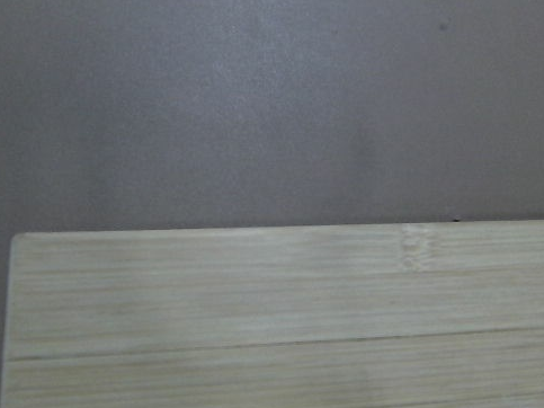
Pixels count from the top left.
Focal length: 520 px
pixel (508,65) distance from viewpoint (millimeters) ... 254
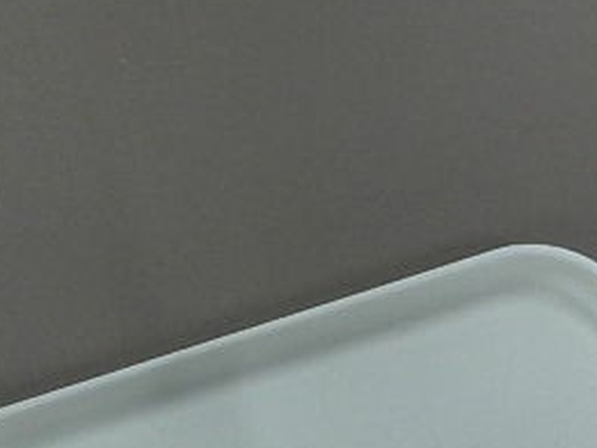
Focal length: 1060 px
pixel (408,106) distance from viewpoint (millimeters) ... 321
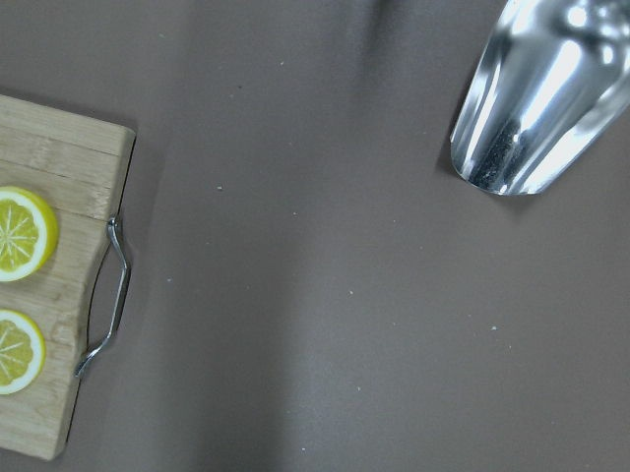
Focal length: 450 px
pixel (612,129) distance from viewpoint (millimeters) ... 309
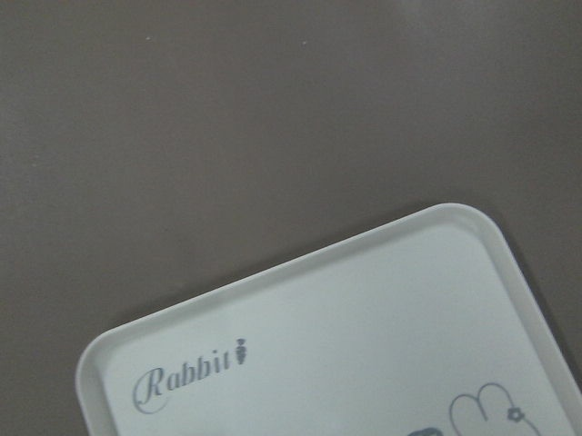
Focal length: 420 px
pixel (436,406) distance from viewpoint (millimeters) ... 276
